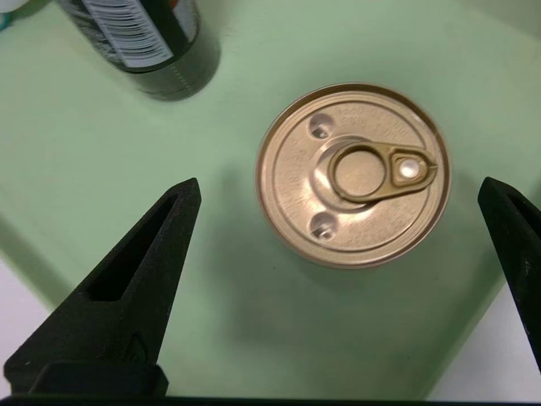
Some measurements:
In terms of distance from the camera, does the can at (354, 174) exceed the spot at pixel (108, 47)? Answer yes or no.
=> No.
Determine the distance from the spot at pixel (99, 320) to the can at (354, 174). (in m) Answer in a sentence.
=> A string stretched from the spot at pixel (99, 320) to the can at (354, 174) would measure 0.085 metres.
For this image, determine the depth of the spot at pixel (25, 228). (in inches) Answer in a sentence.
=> The distance between the lens and the spot at pixel (25, 228) is 7.5 inches.
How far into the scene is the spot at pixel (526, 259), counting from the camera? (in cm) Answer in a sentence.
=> The distance between the lens and the spot at pixel (526, 259) is 8.4 centimetres.
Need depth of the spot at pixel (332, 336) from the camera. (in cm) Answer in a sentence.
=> From where the picture was taken, the spot at pixel (332, 336) is about 14.3 centimetres away.
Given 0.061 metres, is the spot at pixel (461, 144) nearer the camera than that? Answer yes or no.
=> No.
